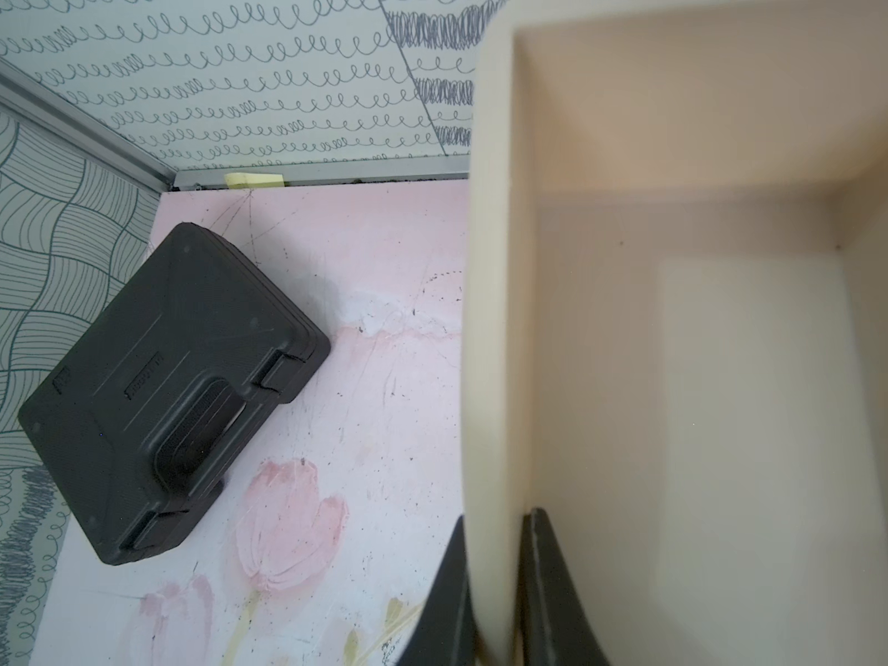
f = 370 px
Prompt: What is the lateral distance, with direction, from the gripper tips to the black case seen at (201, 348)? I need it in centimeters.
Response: Roughly 25.9 cm left.

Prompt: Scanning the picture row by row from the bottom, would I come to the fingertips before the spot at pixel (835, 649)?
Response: No.

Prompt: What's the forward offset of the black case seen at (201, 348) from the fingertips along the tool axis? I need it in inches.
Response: 8.6 in in the pointing direction.

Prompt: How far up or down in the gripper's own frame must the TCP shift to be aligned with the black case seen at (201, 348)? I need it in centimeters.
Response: You'd move 7.5 cm down.

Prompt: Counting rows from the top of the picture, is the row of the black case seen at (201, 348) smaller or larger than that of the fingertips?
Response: The row number is smaller for the black case seen at (201, 348).

